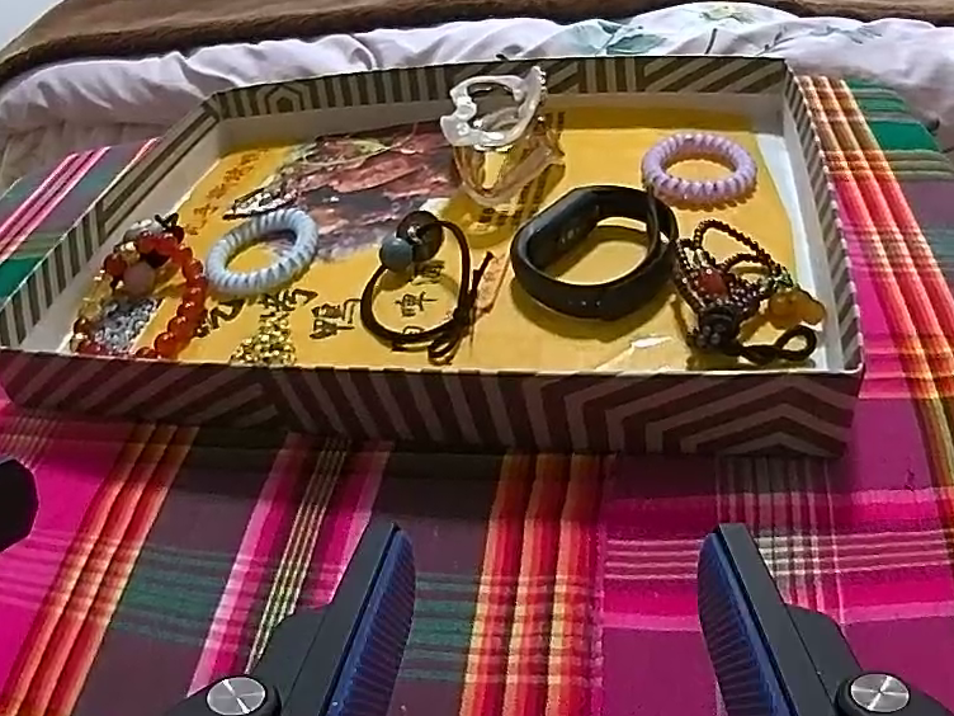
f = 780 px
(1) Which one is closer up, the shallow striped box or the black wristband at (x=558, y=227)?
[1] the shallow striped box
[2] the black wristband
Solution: 1
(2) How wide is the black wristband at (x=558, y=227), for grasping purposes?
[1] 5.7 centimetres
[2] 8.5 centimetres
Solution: 1
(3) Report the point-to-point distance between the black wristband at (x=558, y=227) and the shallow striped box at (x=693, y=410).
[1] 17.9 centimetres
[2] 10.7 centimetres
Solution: 2
